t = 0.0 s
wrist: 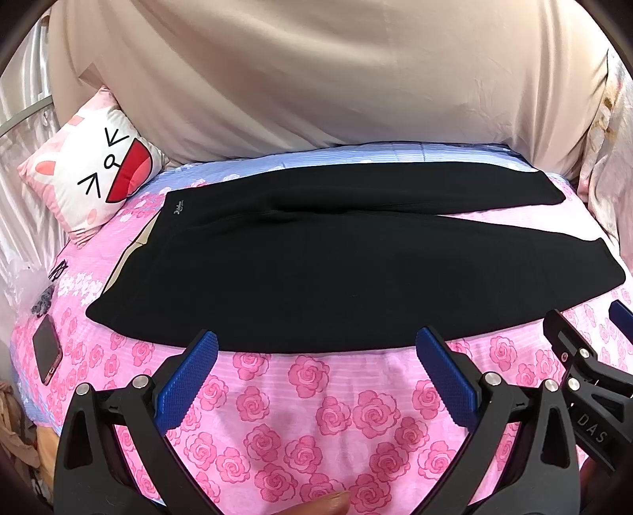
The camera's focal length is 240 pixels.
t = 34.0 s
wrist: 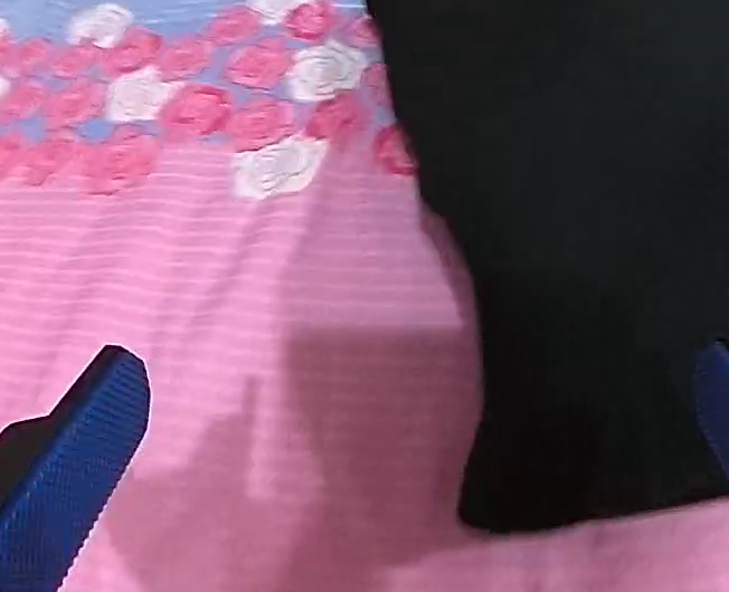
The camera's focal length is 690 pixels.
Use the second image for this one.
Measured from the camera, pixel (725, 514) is 16 cm away.
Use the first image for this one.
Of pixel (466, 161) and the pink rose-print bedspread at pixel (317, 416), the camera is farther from pixel (466, 161).
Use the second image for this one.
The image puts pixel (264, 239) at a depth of 24 cm.
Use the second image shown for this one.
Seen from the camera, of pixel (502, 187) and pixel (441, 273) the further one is pixel (441, 273).
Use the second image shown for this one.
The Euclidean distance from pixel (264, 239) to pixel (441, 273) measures 6 cm.
